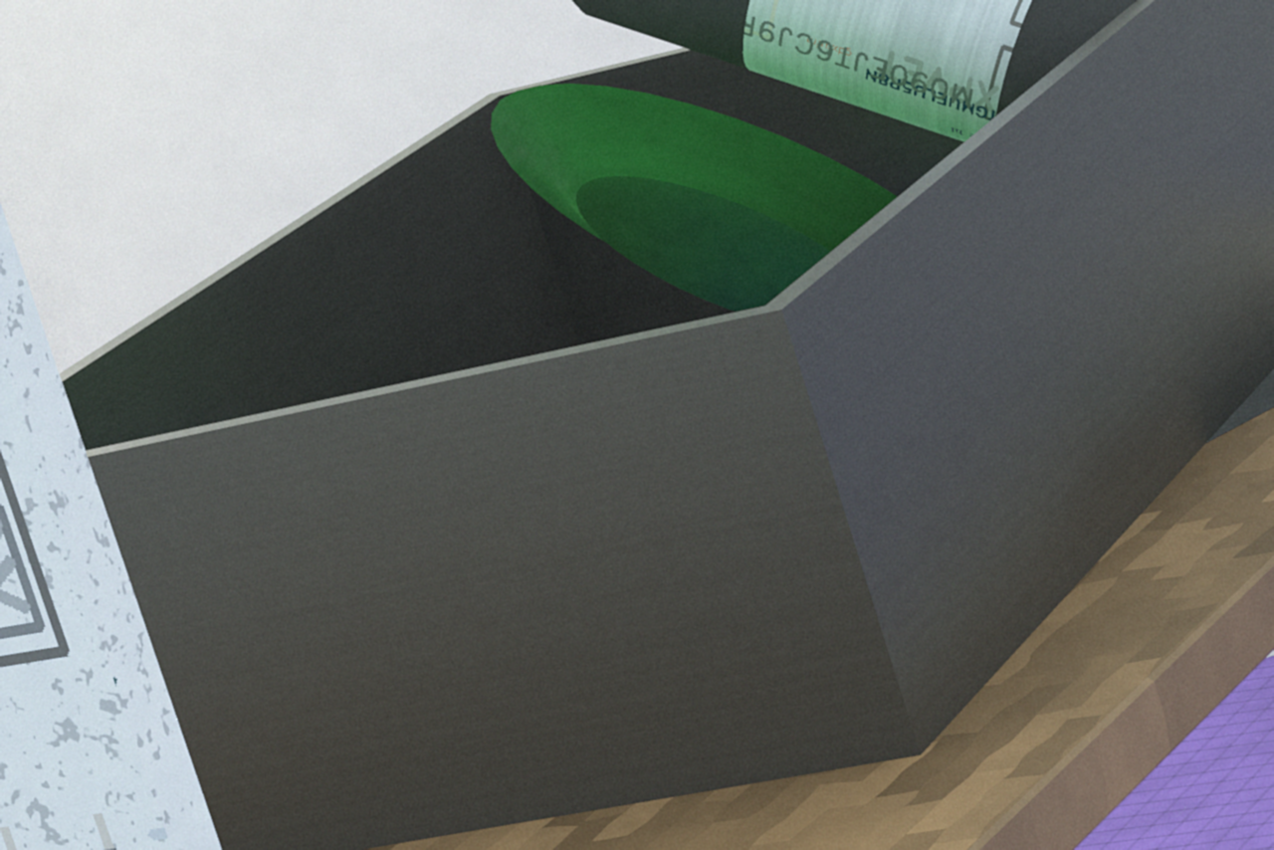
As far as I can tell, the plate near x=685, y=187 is two hundred twenty-eight centimetres from the camera.
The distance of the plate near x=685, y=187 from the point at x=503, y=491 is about thirty-two centimetres.
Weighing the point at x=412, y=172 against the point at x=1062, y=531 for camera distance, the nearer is the point at x=1062, y=531.
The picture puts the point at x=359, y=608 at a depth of two hundred three centimetres.
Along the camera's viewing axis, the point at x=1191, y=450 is two hundred twenty-five centimetres out.
